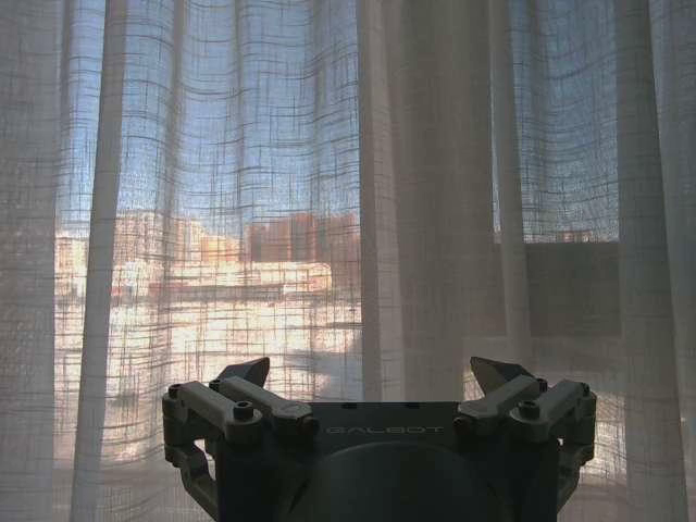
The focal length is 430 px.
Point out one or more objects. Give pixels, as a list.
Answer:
- weave [327, 196]

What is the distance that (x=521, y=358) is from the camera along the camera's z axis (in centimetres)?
266.4
